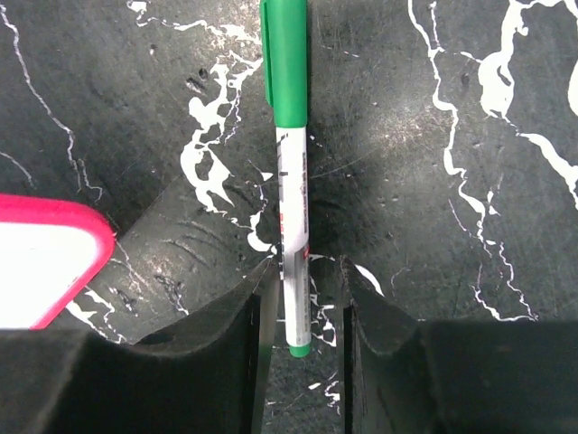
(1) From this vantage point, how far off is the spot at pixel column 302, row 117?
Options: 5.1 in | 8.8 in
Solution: 5.1 in
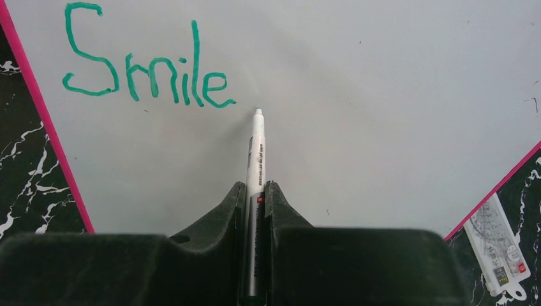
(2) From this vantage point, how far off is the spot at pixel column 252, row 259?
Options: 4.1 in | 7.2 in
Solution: 4.1 in
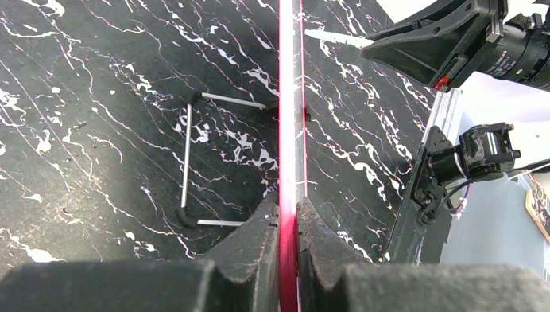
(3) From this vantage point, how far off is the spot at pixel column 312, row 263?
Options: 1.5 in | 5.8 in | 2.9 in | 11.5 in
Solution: 2.9 in
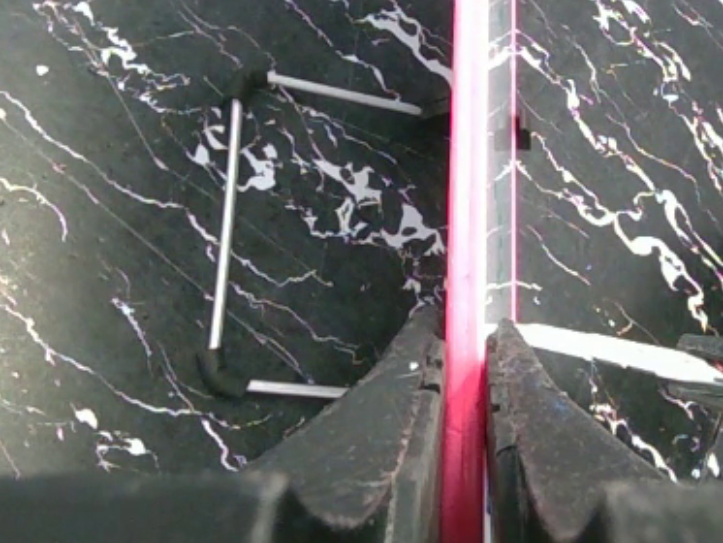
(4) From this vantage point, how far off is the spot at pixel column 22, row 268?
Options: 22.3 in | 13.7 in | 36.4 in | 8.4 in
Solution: 13.7 in
